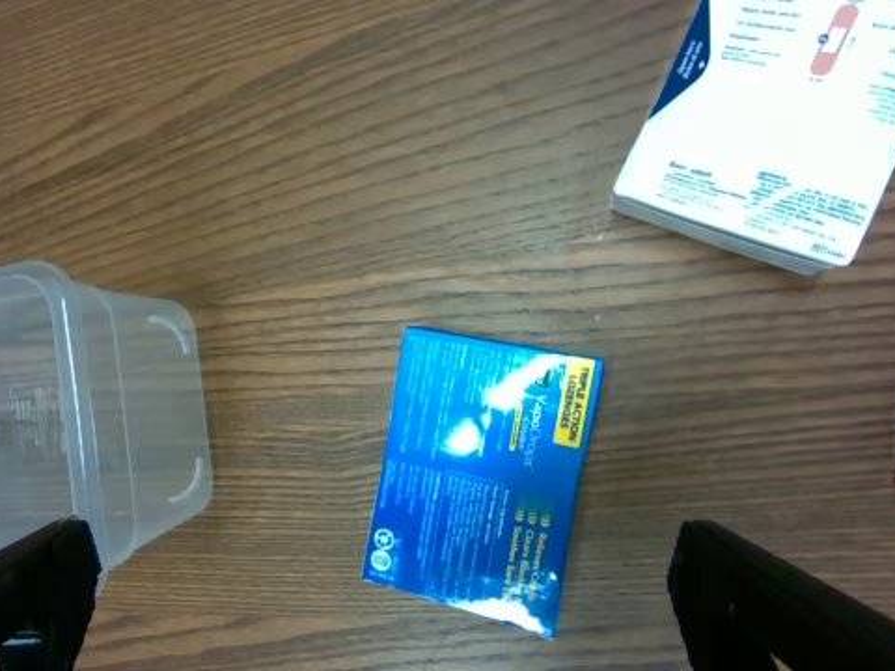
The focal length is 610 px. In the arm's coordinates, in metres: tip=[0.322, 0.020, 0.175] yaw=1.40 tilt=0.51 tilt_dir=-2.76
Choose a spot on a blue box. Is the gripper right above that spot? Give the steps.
Blue box: pixel (495, 399)
Going straight down, the gripper lands at: (486, 420)
Gap right in the picture: about 0.004 m
Gap up in the picture: about 0.009 m
Picture right, in the arm's axes = (cos(yaw), sin(yaw)) = (cos(1.40), sin(1.40)) = (0.170, 0.985)
Picture up, in the arm's axes = (-sin(yaw), cos(yaw)) = (-0.985, 0.170)
Move = gap right * picture right + gap up * picture up = 0.004 * (0.170, 0.985) + 0.009 * (-0.985, 0.170) = (-0.008, 0.005) m
Goal = tip + move = (0.322, 0.020) + (-0.008, 0.005) = (0.314, 0.025) m
Distance to move = sqrt((-0.008)^2 + 0.005^2) = 0.009 m
Lined up (within 0.02 m)? 0.009 < 0.02, so yes
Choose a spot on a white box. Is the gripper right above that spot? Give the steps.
White box: pixel (763, 157)
Going straight down, the gripper lands at: (486, 420)
Gap right in the picture: about 0.095 m
Gap up in the picture: about 0.096 m
Picture right, in the arm's axes = (cos(yaw), sin(yaw)) = (cos(1.40), sin(1.40)) = (0.170, 0.985)
Picture up, in the arm's axes = (-sin(yaw), cos(yaw)) = (-0.985, 0.170)
Move = gap right * picture right + gap up * picture up = 0.095 * (0.170, 0.985) + 0.096 * (-0.985, 0.170) = (-0.078, 0.110) m
Goal = tip + move = (0.322, 0.020) + (-0.078, 0.110) = (0.244, 0.130) m
Distance to move = sqrt((-0.078)^2 + 0.110^2) = 0.135 m
Lined up (within 0.02 m)? 0.135 >= 0.02, so no
